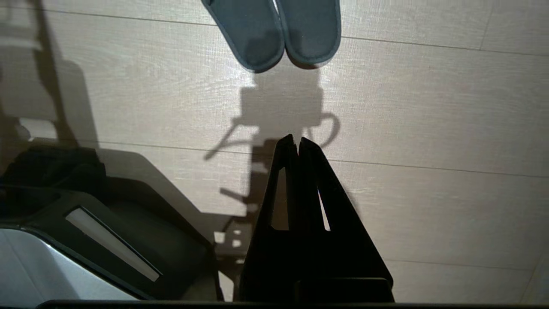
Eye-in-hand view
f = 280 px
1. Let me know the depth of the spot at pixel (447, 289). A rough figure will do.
That's 57 cm.
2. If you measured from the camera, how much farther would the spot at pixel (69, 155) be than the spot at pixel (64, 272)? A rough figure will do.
18 cm.
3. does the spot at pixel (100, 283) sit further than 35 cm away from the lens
no
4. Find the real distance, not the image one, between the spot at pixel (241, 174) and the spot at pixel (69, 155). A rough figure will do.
27 cm
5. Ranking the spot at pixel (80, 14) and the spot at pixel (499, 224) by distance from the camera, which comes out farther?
the spot at pixel (499, 224)
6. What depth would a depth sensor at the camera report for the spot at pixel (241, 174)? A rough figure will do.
Around 49 cm.
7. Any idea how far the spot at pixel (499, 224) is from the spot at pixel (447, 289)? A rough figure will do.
Straight line: 17 cm.
